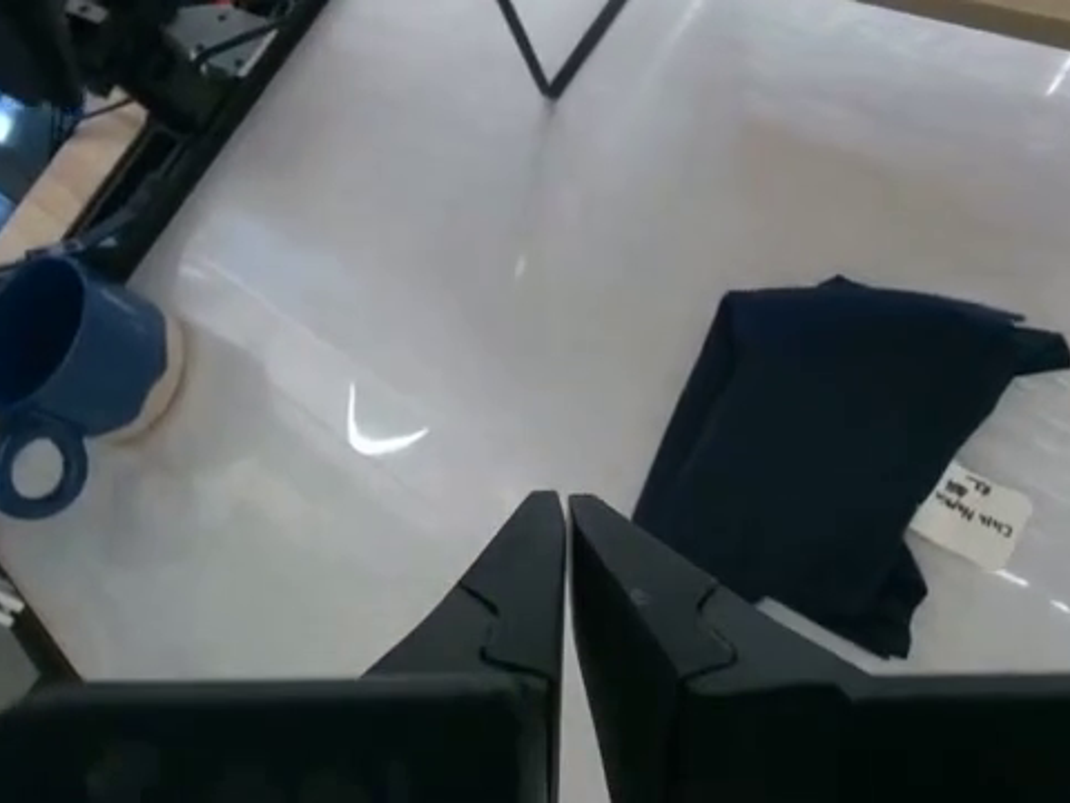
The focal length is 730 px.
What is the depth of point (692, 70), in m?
0.44
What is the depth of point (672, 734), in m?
0.07
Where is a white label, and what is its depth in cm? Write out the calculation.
Pixel: (973, 514)
Opposite edges: (954, 552), (989, 482)
Span in the image = √((989 - 954)² + (552 - 482)²) = 78 px
Real span ≈ 3.4 cm
Distance = focal length · real span / span in the image = 730 · 3.4 / 78 = 31.8 cm
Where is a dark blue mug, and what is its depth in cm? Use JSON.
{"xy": [76, 344], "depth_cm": 43.8}
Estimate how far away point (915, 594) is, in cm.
30.0
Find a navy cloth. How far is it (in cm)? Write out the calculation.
Pixel: (850, 380)
Opposite edges: (781, 602), (912, 292)
Span in the image = √((912 - 781)² + (602 - 292)²) = 337 px
Real span ≈ 14.6 cm
Distance = focal length · real span / span in the image = 730 · 14.6 / 337 = 31.6 cm
